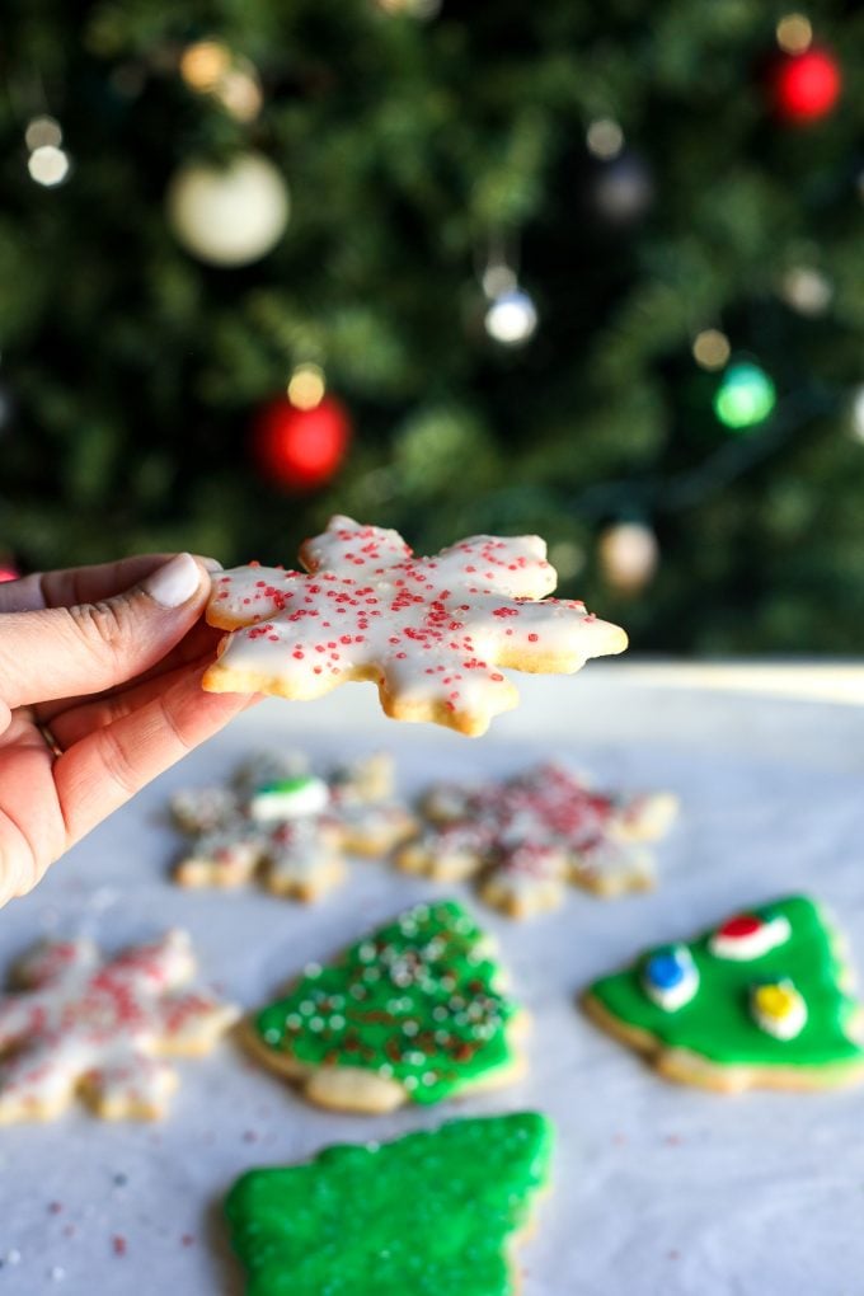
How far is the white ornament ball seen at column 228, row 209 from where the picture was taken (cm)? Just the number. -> 107.3
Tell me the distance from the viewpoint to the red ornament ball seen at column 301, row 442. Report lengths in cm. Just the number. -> 115.1
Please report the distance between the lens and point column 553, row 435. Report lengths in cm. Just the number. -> 126.0
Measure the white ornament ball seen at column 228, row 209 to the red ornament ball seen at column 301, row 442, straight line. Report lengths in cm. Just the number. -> 14.1
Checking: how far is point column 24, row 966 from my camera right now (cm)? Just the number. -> 95.1
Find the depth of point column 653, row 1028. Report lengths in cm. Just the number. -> 90.9
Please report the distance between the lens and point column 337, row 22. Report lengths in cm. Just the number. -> 108.4
